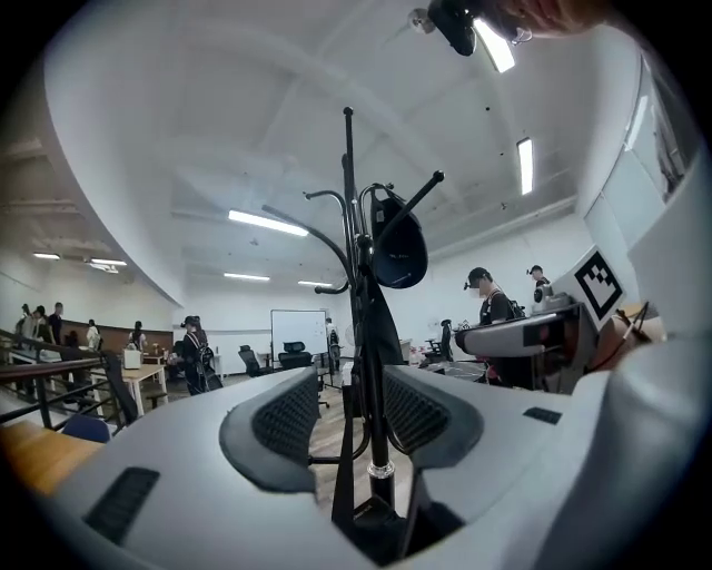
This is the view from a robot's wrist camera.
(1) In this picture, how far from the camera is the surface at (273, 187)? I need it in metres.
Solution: About 2.456 metres.
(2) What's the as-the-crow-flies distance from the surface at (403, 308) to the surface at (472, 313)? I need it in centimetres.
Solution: About 187.3 centimetres.
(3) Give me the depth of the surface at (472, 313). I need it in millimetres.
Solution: About 3396 millimetres.
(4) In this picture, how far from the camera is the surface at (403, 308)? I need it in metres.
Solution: About 4.737 metres.
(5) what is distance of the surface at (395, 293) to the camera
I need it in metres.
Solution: About 5.006 metres.
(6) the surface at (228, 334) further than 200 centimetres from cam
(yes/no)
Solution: Yes.
